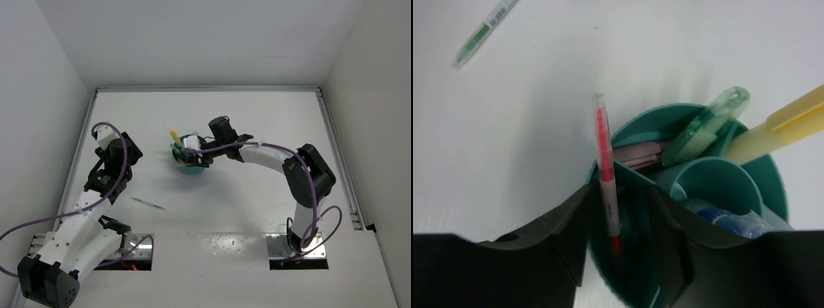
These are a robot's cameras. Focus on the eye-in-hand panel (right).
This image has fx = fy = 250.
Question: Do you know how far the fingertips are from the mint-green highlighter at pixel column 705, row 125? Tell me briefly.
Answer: About 0.081m from the mint-green highlighter at pixel column 705, row 125.

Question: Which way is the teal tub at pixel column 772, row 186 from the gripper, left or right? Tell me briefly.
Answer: The teal tub at pixel column 772, row 186? right.

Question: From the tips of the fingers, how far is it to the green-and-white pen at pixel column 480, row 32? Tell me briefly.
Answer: 0.220m from the fingertips.

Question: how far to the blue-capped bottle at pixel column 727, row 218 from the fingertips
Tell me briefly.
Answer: About 0.064m.

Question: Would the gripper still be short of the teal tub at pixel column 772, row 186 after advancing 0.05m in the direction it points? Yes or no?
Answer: no

